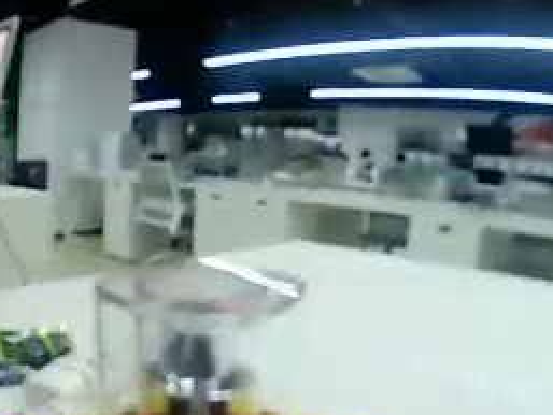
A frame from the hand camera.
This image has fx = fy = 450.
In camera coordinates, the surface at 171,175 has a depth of 3.4 metres.
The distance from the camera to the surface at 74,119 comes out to 4.4 metres.
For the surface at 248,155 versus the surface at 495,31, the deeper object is the surface at 248,155.
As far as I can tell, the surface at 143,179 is 3.6 metres from the camera.
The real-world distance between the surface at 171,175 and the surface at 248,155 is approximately 1.9 metres.
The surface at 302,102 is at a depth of 5.3 metres.
